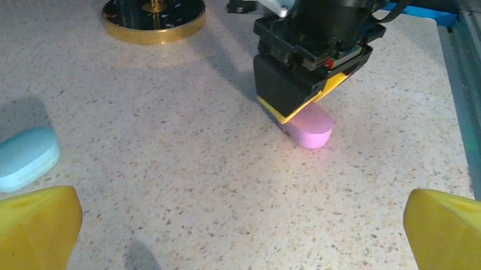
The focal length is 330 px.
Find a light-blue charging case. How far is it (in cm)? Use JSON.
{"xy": [22, 158], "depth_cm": 25.8}
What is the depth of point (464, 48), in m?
0.491
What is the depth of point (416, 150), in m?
0.311
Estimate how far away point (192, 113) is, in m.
0.343
